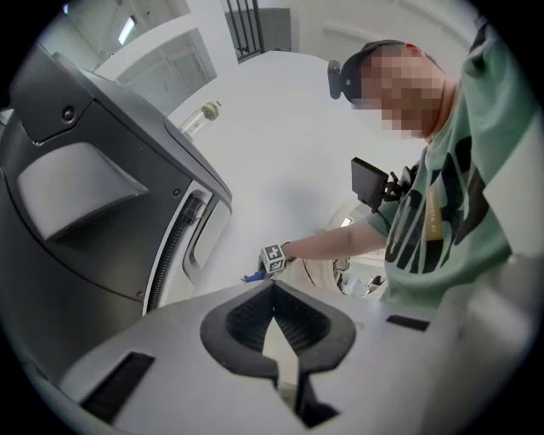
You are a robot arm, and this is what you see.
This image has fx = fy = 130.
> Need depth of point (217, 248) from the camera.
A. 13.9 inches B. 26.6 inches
B.
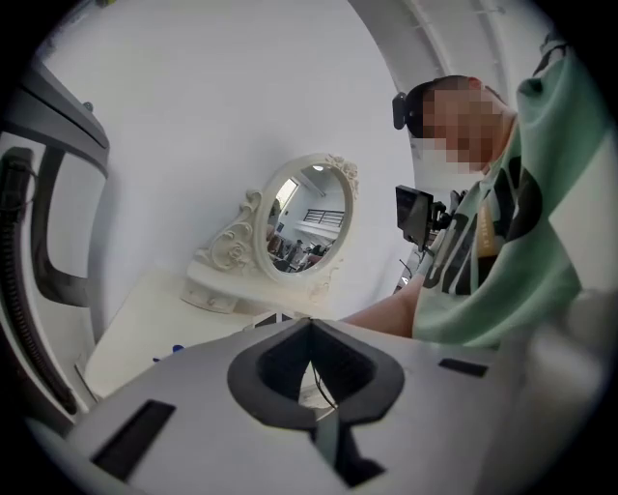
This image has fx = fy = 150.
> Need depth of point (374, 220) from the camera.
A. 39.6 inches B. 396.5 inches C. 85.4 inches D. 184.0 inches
A.
